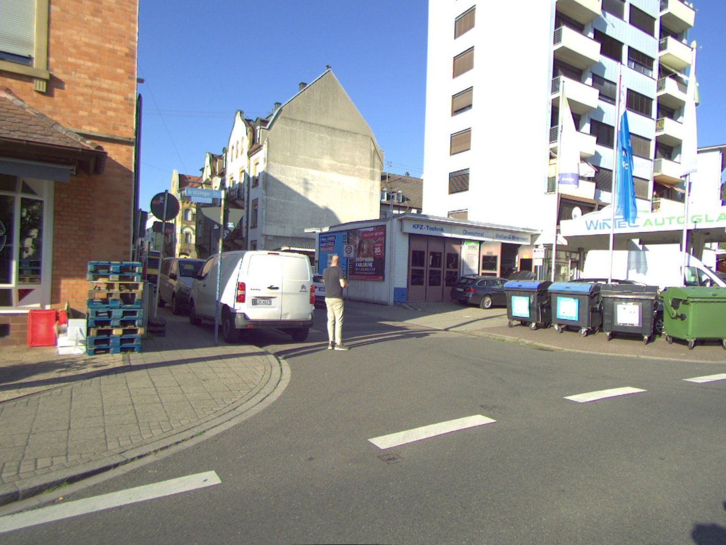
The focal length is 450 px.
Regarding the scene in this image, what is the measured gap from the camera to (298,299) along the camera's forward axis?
963 cm

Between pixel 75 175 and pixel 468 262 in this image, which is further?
pixel 468 262

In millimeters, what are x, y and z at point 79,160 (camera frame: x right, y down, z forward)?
(-5098, -1938, 7862)

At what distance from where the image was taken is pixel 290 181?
1541 inches

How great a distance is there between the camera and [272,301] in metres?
9.29

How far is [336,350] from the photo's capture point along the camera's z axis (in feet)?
29.1

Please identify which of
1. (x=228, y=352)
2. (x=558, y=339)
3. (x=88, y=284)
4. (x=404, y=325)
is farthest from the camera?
(x=404, y=325)

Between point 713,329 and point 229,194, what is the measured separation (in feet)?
129

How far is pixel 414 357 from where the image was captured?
315 inches

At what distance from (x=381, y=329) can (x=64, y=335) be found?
7.38 meters

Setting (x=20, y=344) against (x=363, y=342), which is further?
(x=363, y=342)

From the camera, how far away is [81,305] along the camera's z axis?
7490 mm

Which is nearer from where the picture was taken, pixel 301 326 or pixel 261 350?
pixel 261 350

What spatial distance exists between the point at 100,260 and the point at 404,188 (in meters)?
64.4

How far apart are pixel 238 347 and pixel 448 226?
1620 cm

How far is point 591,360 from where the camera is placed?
27.9 feet

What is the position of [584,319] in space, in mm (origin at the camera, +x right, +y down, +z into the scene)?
(6153, 1268, 12681)

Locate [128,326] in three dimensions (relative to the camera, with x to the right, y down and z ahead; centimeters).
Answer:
(-412, 91, 770)

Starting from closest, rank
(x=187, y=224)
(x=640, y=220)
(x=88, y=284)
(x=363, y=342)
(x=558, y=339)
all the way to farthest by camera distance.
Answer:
(x=88, y=284), (x=363, y=342), (x=558, y=339), (x=640, y=220), (x=187, y=224)

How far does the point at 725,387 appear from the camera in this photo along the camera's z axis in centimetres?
662

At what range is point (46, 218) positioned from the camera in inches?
304

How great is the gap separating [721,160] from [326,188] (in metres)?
35.8

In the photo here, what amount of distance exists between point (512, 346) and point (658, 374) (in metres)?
3.06
